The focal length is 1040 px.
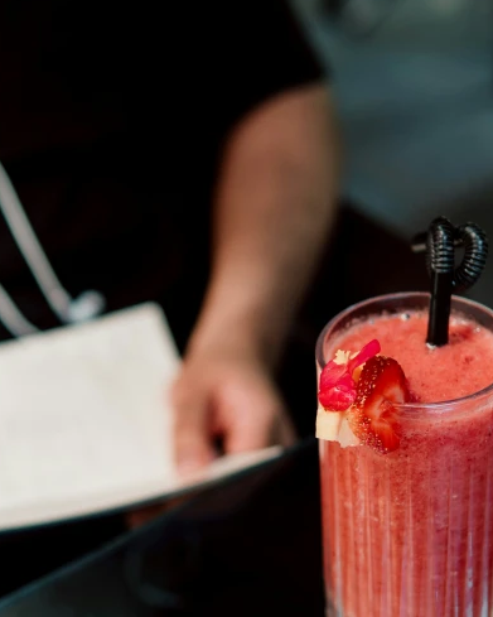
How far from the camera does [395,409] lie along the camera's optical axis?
453mm

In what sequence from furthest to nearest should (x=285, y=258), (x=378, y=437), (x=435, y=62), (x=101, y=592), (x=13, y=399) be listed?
(x=435, y=62), (x=285, y=258), (x=13, y=399), (x=101, y=592), (x=378, y=437)

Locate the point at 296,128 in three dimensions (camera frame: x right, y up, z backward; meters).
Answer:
(0.05, 0.19, -1.13)

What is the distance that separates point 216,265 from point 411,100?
78.2 inches

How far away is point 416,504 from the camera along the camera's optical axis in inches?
19.0

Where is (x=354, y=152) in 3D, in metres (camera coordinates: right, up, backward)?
(0.28, 0.40, -2.68)

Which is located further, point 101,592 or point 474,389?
point 101,592

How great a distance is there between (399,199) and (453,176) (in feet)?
0.60

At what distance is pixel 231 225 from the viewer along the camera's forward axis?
42.8 inches

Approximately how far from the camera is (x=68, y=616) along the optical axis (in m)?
0.64

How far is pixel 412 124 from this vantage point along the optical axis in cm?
278

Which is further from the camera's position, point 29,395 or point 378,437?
point 29,395

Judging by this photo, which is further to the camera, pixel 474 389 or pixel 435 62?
pixel 435 62

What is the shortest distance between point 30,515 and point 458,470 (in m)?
0.33

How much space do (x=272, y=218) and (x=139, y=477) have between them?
1.25 ft

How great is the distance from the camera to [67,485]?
0.77 metres

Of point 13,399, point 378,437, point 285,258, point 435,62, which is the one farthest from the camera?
point 435,62

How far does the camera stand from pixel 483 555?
1.70 ft

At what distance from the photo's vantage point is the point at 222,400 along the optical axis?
2.80 feet

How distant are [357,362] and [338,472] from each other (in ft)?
0.21

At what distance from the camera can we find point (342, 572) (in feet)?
1.77

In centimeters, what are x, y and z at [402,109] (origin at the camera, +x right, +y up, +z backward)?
(43, 54, -287)

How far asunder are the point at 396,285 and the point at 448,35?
253 cm
